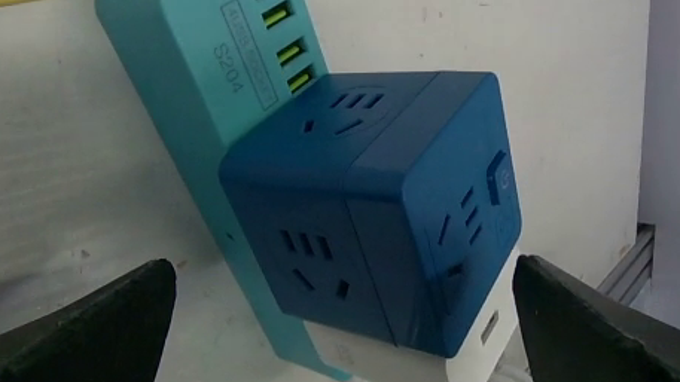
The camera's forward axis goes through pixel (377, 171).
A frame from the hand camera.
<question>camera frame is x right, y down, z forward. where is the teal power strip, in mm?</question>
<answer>(-46, -40, 156)</answer>
